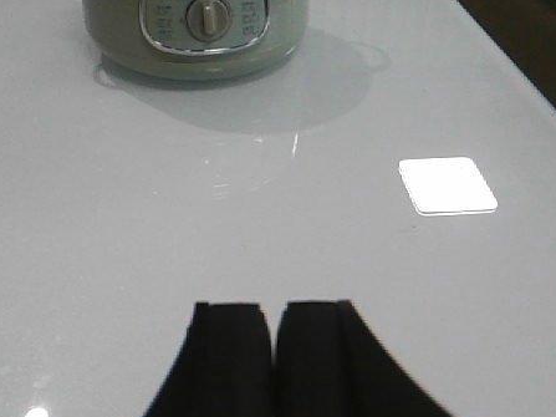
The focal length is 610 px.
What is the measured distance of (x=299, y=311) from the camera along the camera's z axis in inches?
4.52

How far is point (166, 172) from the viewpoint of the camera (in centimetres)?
51.4

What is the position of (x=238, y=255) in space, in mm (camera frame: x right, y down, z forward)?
(-29, 34, 441)

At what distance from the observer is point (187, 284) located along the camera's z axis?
42.1 centimetres

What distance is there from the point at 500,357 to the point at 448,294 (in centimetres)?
5.4

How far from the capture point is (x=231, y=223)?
1.533ft

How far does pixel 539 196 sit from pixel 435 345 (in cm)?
19.4

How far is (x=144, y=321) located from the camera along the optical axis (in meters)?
0.398

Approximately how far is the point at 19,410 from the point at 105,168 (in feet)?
0.728

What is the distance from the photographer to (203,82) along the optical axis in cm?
63.8

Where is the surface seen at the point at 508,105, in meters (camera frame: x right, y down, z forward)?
(0.233, -0.105, 0.625)

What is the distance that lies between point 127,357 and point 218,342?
295 mm

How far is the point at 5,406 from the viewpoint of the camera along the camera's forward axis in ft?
1.159

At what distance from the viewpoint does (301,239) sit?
45.6cm

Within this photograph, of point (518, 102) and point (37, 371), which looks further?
point (518, 102)

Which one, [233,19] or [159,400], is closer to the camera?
[159,400]

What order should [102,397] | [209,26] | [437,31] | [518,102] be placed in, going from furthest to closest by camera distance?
1. [437,31]
2. [518,102]
3. [209,26]
4. [102,397]

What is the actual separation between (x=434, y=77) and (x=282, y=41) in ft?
0.566

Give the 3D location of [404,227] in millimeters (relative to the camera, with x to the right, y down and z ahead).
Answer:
(98, 14, 475)

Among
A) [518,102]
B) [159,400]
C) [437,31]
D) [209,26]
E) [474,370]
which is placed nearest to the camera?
[159,400]

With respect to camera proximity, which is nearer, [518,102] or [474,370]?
[474,370]

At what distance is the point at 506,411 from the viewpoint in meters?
0.365
